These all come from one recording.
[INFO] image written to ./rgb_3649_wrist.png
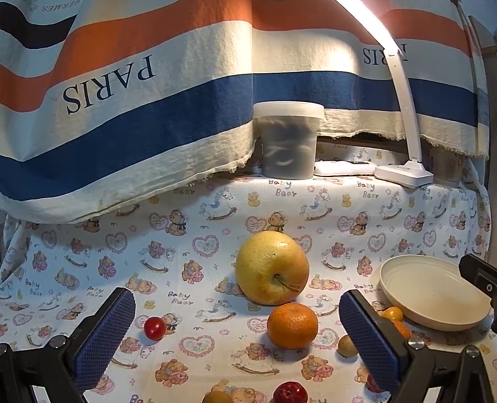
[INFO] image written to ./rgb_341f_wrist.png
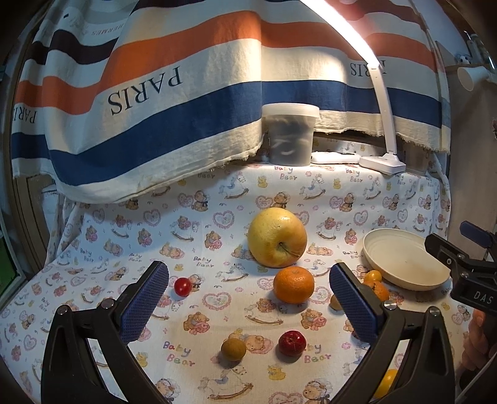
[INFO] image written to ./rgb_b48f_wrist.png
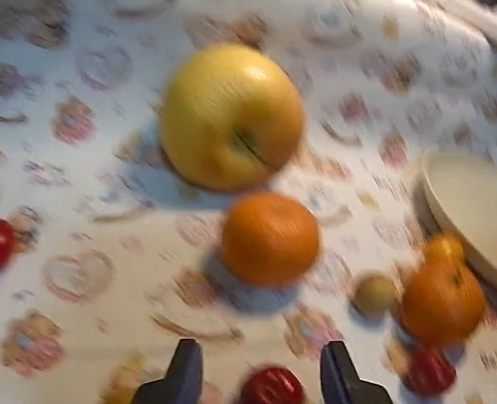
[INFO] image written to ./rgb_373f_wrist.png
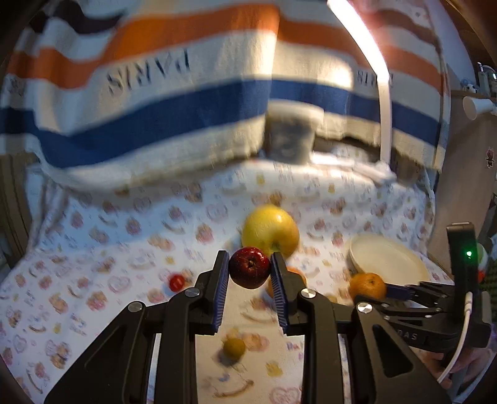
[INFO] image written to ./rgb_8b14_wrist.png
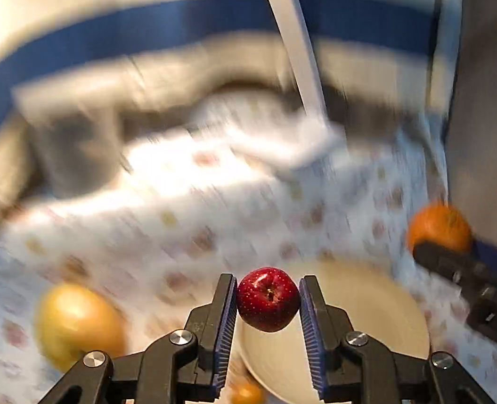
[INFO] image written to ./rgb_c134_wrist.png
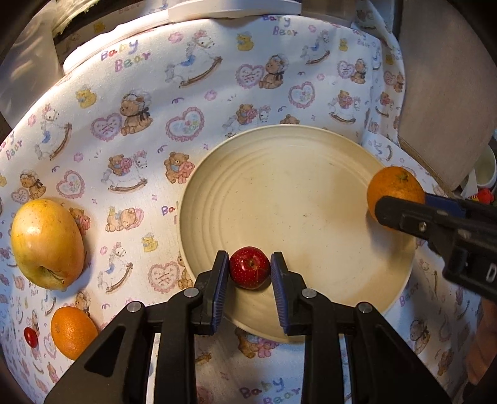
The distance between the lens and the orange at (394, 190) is 9.6 cm.
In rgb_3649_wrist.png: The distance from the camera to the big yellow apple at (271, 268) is 25.7 cm.
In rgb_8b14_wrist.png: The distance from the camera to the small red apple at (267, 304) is 10.8 cm.
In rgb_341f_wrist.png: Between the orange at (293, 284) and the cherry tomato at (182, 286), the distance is 13.7 cm.
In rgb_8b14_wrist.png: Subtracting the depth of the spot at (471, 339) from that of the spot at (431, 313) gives 5.0 cm.
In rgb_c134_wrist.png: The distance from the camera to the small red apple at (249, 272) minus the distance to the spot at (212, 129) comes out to -6.0 cm.
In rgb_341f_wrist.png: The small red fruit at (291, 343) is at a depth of 13.9 cm.
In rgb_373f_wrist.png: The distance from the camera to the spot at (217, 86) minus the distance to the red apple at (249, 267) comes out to 10.1 cm.
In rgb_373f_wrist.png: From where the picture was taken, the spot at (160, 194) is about 29.2 cm away.
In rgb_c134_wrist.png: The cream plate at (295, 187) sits 16.7 cm from the camera.
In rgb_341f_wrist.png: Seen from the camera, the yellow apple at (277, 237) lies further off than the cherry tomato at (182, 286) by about 3.7 cm.
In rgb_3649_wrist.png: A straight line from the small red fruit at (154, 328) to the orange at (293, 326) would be 13.8 cm long.
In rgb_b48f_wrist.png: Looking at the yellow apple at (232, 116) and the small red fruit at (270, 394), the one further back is the yellow apple.
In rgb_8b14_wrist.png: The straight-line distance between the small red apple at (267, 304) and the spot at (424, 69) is 28.5 cm.
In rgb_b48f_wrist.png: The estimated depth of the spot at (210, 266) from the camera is 19.8 cm.
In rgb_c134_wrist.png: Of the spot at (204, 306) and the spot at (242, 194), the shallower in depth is the spot at (204, 306).
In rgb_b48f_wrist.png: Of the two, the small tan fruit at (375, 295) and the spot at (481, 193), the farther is the spot at (481, 193).
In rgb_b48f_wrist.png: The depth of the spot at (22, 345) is 13.8 cm.
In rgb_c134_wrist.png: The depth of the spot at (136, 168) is 15.8 cm.
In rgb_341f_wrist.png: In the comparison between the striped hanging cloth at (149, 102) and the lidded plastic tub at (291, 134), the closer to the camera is the striped hanging cloth.
